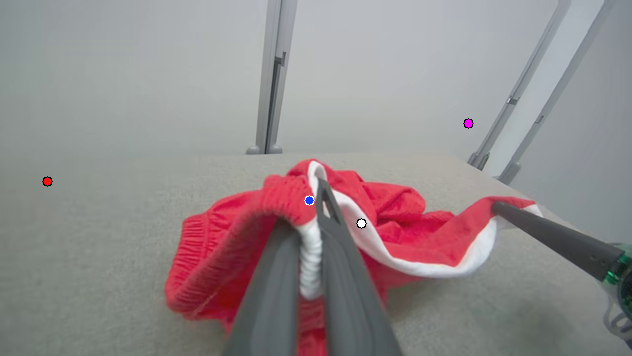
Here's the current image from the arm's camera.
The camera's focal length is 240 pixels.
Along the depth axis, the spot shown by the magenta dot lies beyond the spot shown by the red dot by 79.1 cm.
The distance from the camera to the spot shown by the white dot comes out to 12.5 cm.
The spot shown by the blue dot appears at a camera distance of 7.9 cm.
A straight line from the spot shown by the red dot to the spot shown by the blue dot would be 32.6 cm long.
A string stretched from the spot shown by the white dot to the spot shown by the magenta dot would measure 114.0 cm.
